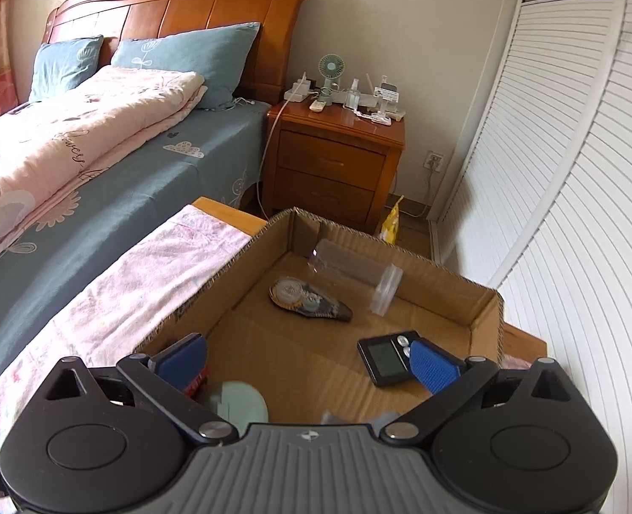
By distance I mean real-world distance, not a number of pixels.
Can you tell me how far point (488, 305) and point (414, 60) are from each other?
3.875ft

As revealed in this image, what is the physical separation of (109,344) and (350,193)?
978mm

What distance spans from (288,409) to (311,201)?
101.0cm

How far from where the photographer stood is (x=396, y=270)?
0.304 metres

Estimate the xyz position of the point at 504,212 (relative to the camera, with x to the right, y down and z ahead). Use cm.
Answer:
(55.3, -13.3, 80.5)

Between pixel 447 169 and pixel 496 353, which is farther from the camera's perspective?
pixel 447 169

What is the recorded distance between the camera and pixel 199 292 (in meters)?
0.241

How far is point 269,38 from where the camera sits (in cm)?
97.9

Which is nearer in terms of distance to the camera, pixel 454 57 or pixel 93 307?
pixel 93 307

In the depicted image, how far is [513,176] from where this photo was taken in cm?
77.4

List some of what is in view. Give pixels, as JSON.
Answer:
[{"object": "clear jar", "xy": [356, 273]}]

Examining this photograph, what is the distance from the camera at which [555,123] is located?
0.549 metres

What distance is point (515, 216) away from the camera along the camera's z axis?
2.386ft

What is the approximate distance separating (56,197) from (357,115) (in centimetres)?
99.4

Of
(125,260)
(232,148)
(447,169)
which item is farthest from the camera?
(447,169)

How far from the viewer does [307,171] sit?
1105 millimetres

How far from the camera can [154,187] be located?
0.616 metres

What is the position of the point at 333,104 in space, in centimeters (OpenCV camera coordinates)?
(6.9, -59.6, 113.7)
